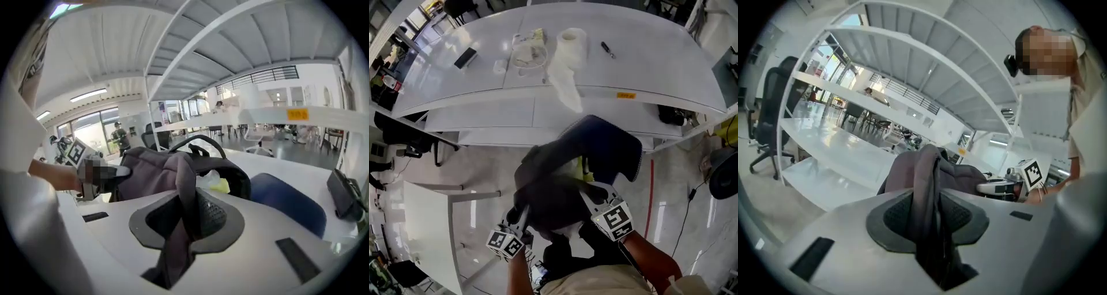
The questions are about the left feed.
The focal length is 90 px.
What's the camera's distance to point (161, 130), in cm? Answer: 94.5 cm
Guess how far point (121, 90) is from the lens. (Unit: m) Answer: 2.639 m
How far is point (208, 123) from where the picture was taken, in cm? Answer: 39.5 cm
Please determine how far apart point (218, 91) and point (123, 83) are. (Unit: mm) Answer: 6686 mm
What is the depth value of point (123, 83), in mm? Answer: 2206 mm
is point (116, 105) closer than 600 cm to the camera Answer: Yes
